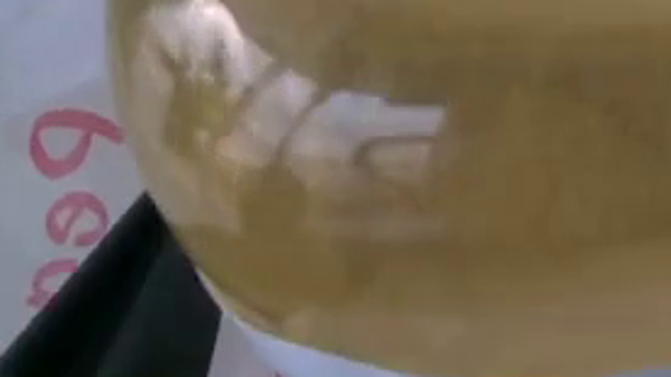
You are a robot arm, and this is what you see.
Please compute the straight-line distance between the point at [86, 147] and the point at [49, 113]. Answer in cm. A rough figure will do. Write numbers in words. One centimetre.
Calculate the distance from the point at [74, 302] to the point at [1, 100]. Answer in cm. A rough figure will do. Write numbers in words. Seven centimetres.
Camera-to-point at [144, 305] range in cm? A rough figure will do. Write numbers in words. Nine centimetres.
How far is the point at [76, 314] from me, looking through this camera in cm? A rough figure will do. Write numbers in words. Nine centimetres.
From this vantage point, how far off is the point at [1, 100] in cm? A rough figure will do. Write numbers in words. Fifteen centimetres.
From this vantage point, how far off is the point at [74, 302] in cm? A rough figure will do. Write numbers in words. Nine centimetres.
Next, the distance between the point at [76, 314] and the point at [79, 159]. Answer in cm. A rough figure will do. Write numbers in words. Eight centimetres.
